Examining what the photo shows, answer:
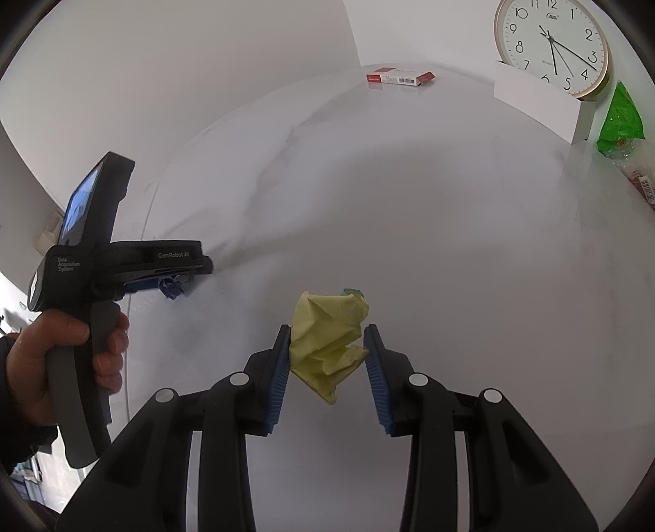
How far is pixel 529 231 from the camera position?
0.179 meters

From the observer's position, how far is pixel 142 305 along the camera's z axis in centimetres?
25.2

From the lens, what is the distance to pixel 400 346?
16.3cm

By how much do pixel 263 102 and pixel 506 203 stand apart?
2.089 feet

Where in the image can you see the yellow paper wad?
[327, 335]

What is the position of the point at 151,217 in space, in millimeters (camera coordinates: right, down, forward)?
(-319, -96, 370)

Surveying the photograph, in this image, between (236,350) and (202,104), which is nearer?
(236,350)

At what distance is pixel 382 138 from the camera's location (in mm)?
305

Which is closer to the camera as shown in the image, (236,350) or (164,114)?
(236,350)

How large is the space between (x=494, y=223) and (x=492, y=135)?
0.189 meters

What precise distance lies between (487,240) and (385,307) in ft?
0.363

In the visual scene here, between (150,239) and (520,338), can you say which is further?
(150,239)

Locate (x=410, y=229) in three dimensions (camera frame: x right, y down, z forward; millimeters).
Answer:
(74, -36, 213)

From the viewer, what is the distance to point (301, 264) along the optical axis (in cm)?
22.2

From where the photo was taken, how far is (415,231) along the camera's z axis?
21.0cm

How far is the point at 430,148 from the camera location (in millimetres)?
272

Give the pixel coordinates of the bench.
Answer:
(450, 245)

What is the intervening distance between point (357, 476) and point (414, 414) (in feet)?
0.339

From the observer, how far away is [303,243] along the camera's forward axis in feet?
0.768
